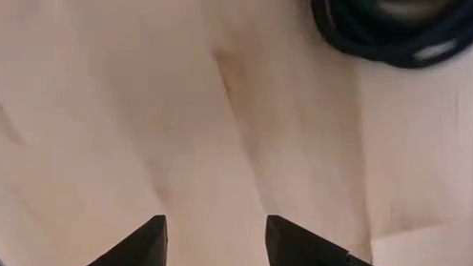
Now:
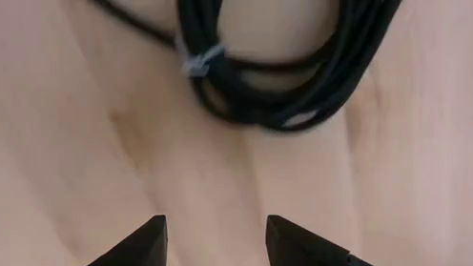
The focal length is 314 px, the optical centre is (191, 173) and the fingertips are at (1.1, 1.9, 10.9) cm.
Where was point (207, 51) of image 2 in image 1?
out of view
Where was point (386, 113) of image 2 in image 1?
out of view
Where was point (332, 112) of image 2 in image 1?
out of view
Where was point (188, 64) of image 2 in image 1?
out of view
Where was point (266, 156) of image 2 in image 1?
[381, 95]
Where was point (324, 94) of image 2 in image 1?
[467, 20]
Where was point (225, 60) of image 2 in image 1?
out of view
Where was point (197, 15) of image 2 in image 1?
out of view
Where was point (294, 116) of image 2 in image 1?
[426, 47]
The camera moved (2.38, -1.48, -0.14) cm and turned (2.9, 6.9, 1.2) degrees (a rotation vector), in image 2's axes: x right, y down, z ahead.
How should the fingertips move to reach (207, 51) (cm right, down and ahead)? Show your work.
Match in image 1: out of view, so can't triangulate
Estimated depth ≈ 10.5 cm
Right of the camera = (x − centre x) × depth ÷ focal length = (207 − 191) × 10.5 ÷ 314 = 0.5 cm
Down from the camera = (y − centre y) × depth ÷ focal length = (51 − 173) × 10.5 ÷ 314 = -4.1 cm
Offset = (right, down, depth) − fingertips = (0.5, -4.1, 10.5) − (1.1, 1.9, 10.9) = (-0.6, -6.0, -0.4) cm
Would closing now pinch that exact spot? no
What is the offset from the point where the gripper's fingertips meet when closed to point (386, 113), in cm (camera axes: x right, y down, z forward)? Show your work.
Match in image 1: out of view, so can't triangulate
Estimated depth ≈ 13.3 cm
Right of the camera ≈ 8.4 cm
Down from the camera ≈ -2.6 cm
Offset = (right, down, depth) − fingertips = (8.4, -2.6, 13.3) − (1.1, 1.9, 10.9) = (7.3, -4.5, 2.4) cm
Would closing now pinch that exact spot? no
